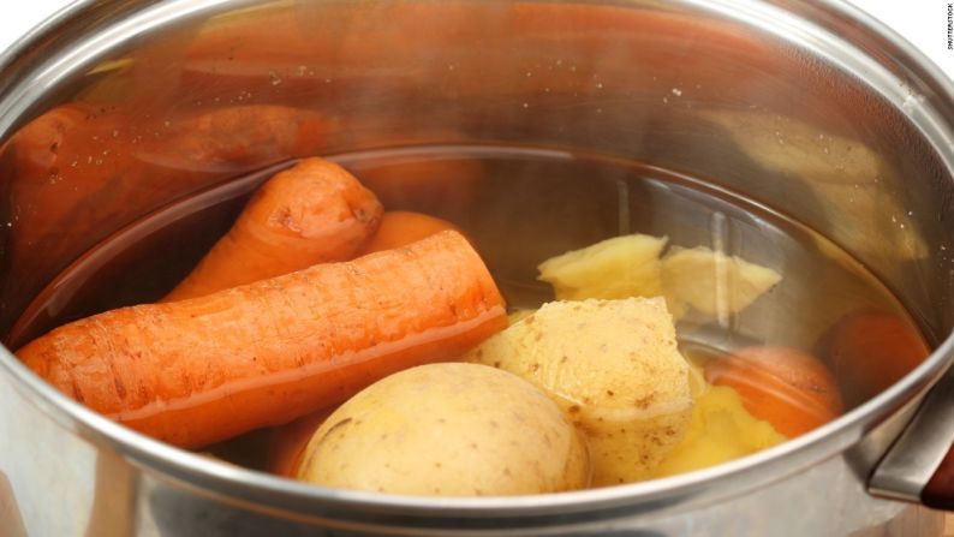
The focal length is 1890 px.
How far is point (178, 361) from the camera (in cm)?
45.1
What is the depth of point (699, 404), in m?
0.46
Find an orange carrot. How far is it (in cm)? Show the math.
Location: (274, 342)
Edge pixels: (51, 382), (498, 292)
Span in pixels = √((498 - 51)² + (382 - 292)²) = 456 px
Physical span ≈ 11.1 cm
Depth = focal length × physical span / span in pixels = 1890 × 11.1 / 456 = 46.0 cm
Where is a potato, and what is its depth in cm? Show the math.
Location: (448, 437)
Edge pixels: (309, 442), (578, 437)
Span in pixels = √((578 - 309)² + (442 - 437)²) = 269 px
Physical span ≈ 5.6 cm
Depth = focal length × physical span / span in pixels = 1890 × 5.6 / 269 = 39.3 cm
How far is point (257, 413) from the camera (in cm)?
45.6
